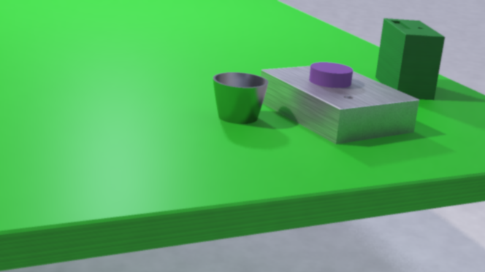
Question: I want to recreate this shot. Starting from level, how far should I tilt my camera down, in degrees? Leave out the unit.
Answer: 20

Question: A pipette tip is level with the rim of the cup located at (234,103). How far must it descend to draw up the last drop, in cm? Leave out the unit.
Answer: 3.6

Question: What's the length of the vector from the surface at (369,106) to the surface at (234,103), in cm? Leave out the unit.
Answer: 13.0

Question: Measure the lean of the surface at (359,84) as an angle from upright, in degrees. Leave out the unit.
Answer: 90

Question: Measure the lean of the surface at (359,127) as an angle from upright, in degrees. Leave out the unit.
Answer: 0

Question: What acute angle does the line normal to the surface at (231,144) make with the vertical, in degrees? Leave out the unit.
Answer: 0

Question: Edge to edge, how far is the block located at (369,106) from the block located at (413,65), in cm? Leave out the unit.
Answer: 6.4

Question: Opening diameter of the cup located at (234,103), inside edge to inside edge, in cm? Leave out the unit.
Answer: 5.0

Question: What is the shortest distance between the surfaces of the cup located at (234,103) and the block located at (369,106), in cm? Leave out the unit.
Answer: 2.3

